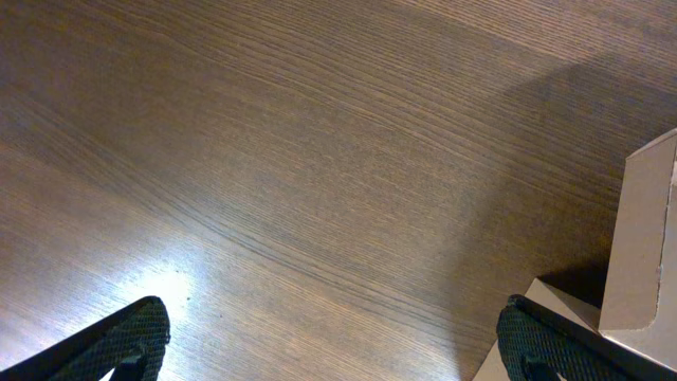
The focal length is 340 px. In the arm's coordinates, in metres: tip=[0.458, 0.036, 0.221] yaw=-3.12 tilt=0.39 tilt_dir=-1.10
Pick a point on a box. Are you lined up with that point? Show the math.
Box: at (638, 322)
Spot straight below the gripper: (381, 202)
Gap right in the image: about 0.147 m
Gap up in the image: about -0.045 m
Image right, in the arm's axes = (cos(yaw), sin(yaw)) = (cos(-3.12), sin(-3.12)) = (-1.000, -0.022)
Image up, in the arm's axes = (-sin(yaw), cos(yaw)) = (0.022, -1.000)
Move = gap right * image right + gap up * image up = 0.147 * (-1.000, -0.022) + (-0.045) * (0.022, -1.000) = (-0.148, 0.042) m
New position = tip + move = (0.458, 0.036) + (-0.148, 0.042) = (0.310, 0.078) m
Distance to move = sqrt((-0.148)^2 + 0.042^2) = 0.154 m
Lined up (within 0.02 m)? 0.154 >= 0.02, so no
